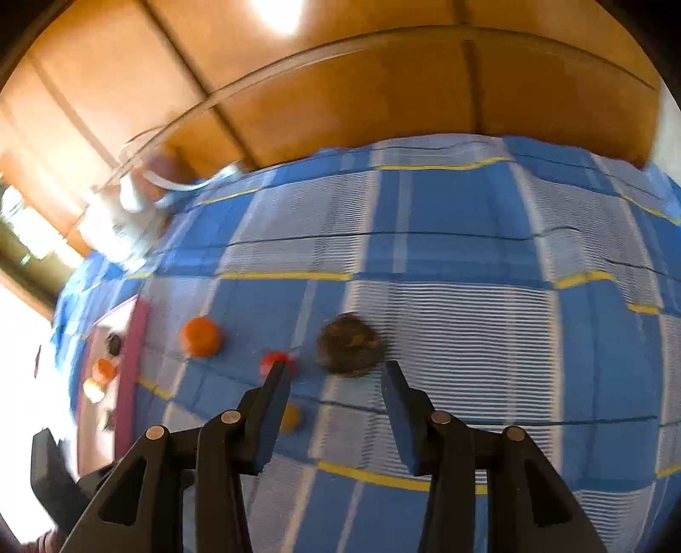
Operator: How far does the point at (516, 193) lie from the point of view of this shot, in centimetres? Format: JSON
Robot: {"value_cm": 19.5}
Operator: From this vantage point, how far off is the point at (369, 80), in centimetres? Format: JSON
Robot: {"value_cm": 25.5}
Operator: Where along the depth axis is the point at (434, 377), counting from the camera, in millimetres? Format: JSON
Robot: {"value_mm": 164}
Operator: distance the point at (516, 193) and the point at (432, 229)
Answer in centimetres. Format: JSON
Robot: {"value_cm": 10.0}
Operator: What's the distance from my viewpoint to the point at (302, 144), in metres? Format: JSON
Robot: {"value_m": 0.370}
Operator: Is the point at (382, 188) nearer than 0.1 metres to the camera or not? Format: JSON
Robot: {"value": false}
